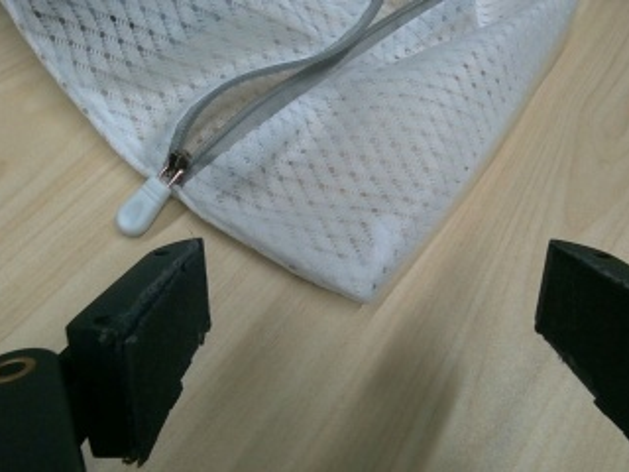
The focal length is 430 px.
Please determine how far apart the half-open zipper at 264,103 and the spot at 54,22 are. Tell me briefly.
The half-open zipper at 264,103 and the spot at 54,22 are 0.073 metres apart.
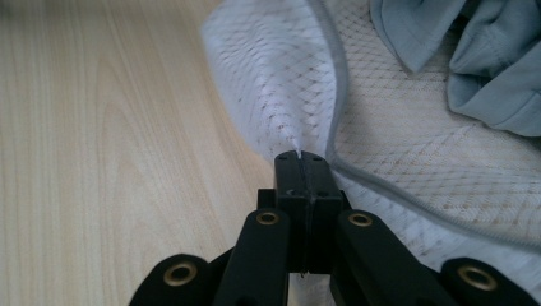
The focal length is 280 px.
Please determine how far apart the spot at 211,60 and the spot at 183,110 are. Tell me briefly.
The spot at 211,60 and the spot at 183,110 are 0.037 metres apart.
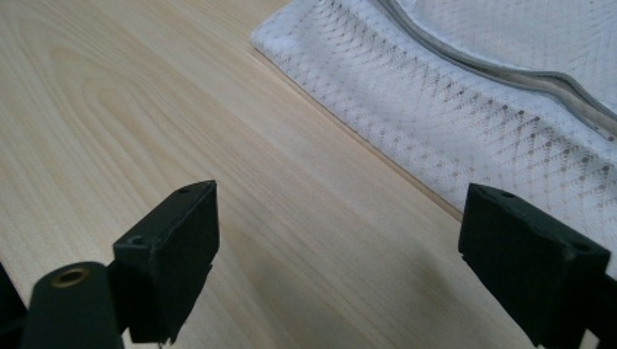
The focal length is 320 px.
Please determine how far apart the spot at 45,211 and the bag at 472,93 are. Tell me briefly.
The spot at 45,211 and the bag at 472,93 are 0.193 metres apart.
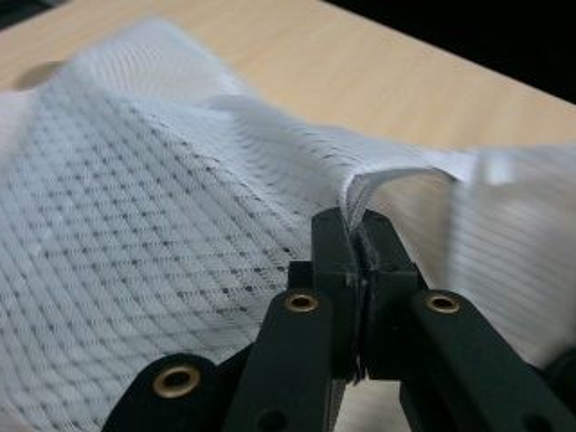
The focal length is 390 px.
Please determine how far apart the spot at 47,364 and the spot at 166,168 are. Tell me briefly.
The spot at 47,364 and the spot at 166,168 are 0.093 metres apart.
